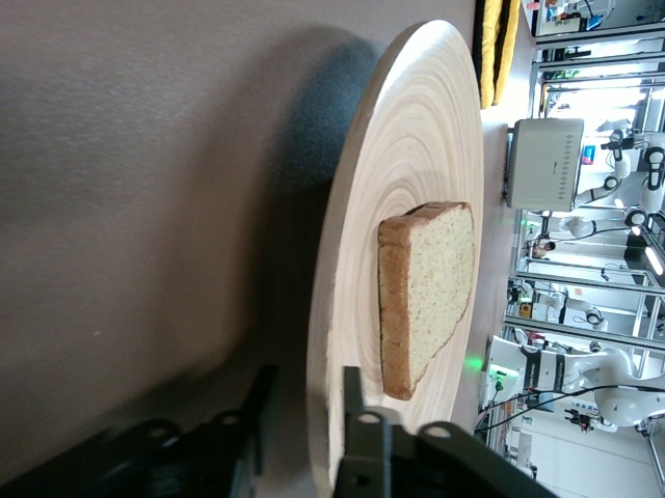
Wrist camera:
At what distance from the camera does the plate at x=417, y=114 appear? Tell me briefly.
Somewhere near 241mm.
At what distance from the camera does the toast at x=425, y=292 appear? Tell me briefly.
Somewhere near 268mm.
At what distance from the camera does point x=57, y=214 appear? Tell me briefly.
Somewhere near 92mm.
